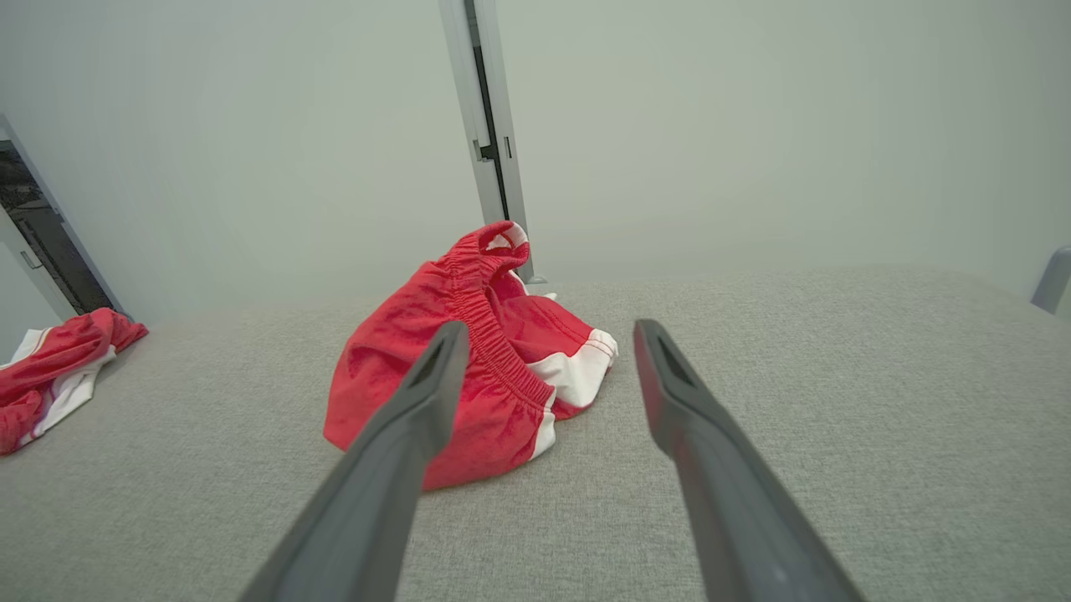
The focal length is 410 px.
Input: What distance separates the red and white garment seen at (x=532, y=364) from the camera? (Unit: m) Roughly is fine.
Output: 0.27
